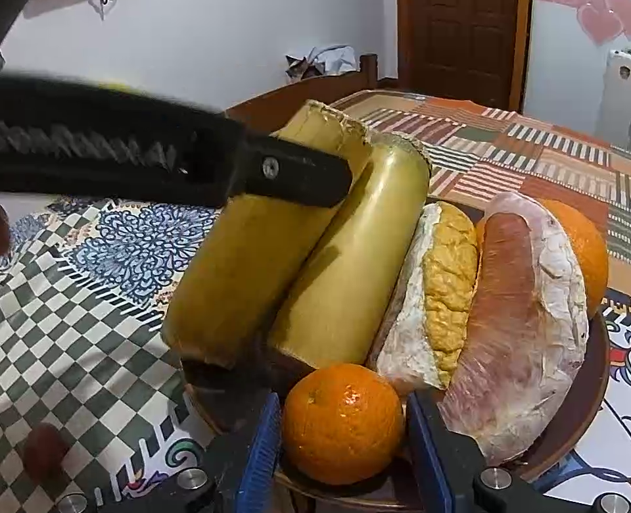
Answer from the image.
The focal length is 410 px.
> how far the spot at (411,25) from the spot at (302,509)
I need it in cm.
285.8 cm
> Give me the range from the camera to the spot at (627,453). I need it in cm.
11.8 cm
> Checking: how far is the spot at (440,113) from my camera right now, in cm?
106.4 cm
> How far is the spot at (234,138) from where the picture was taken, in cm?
6.8 cm
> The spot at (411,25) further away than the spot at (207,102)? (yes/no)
yes
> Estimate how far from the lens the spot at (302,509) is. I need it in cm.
12.2 cm
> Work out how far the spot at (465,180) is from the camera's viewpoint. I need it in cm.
71.9 cm
